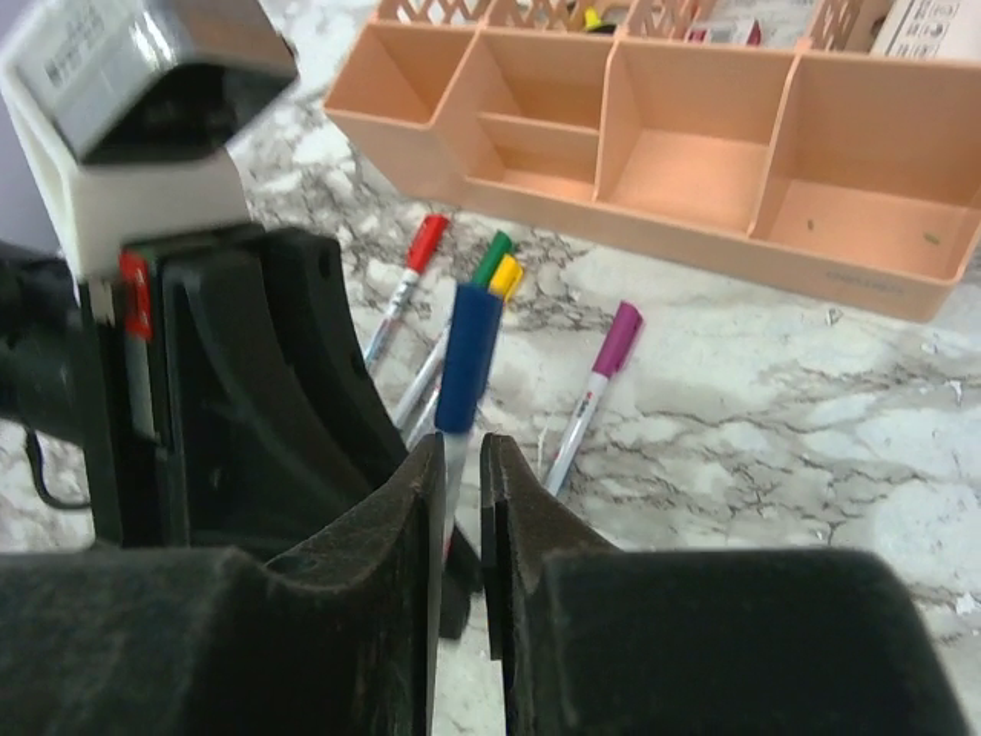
I want to know how far the blue cap at <471, 353> is from the camera. In inches, please. 5.8 inches
